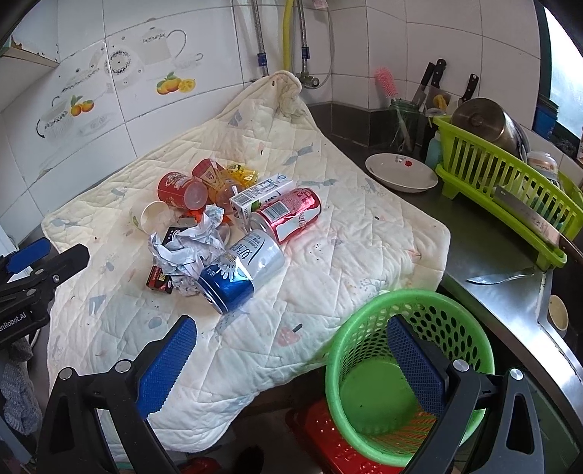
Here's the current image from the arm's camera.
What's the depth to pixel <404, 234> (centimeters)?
About 37.1cm.
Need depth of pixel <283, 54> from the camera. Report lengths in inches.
About 20.6in.
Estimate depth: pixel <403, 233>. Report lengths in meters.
About 0.374m.
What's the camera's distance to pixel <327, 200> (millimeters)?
About 458mm.
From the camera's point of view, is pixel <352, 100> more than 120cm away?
No.
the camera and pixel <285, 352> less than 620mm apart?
Yes.
